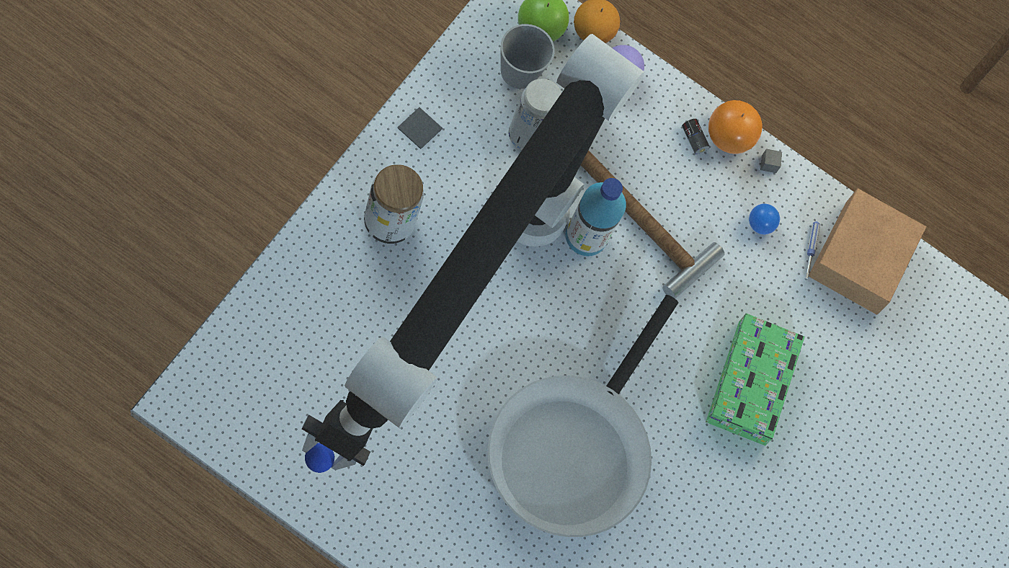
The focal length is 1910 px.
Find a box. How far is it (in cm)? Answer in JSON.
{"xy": [755, 379], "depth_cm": 283.7}
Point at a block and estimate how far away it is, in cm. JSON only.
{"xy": [771, 161], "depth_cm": 298.6}
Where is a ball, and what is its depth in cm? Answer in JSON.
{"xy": [319, 458], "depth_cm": 253.9}
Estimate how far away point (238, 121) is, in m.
3.763
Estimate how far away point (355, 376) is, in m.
2.364
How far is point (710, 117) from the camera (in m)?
2.983
